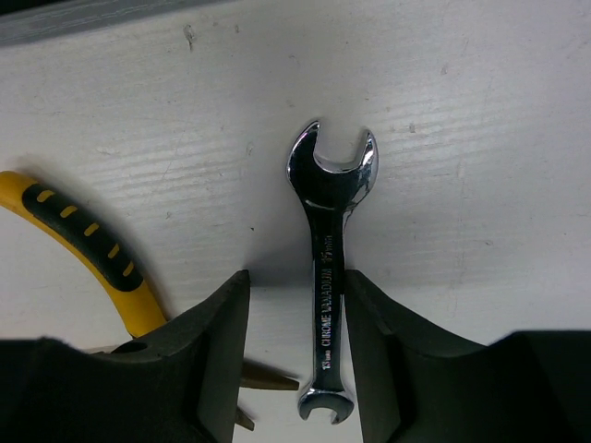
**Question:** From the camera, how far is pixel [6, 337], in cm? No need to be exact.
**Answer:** approx. 17 centimetres

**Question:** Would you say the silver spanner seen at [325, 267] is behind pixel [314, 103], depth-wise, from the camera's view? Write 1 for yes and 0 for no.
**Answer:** 1

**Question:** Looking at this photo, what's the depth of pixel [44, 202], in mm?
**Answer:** approx. 123 millimetres

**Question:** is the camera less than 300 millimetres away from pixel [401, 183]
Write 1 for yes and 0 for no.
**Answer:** 1

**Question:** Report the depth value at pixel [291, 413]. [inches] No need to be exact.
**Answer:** approx. 8 inches

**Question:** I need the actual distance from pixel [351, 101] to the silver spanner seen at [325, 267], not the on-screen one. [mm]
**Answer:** approx. 64 millimetres

